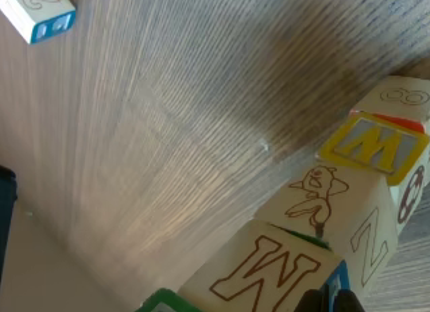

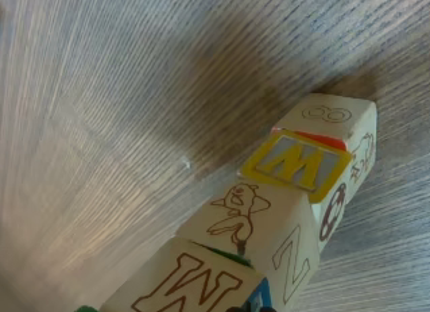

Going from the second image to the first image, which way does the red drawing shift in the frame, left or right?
right
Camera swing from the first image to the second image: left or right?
right
